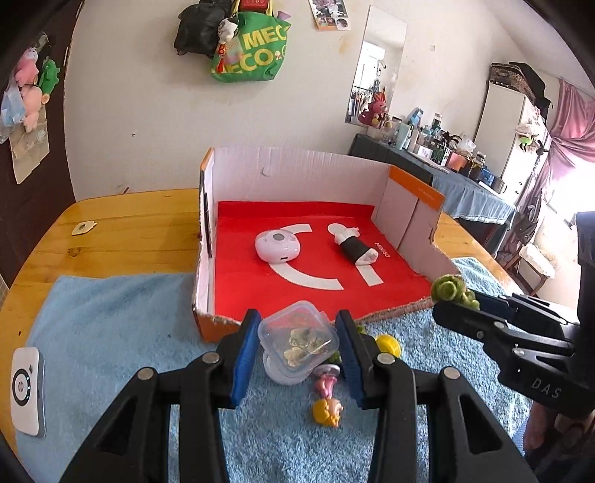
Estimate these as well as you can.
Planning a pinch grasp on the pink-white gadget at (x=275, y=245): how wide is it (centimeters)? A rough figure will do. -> 5 cm
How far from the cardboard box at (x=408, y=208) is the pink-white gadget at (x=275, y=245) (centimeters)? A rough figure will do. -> 20 cm
